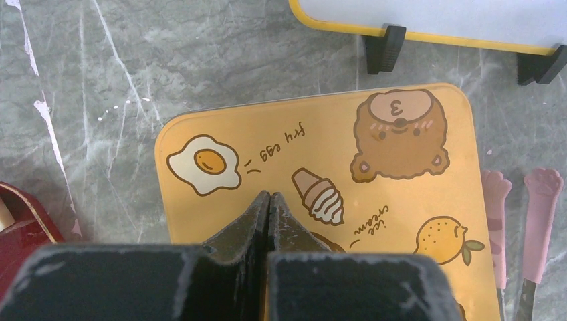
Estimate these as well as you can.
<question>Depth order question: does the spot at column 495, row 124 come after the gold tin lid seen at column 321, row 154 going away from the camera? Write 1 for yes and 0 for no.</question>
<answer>1</answer>
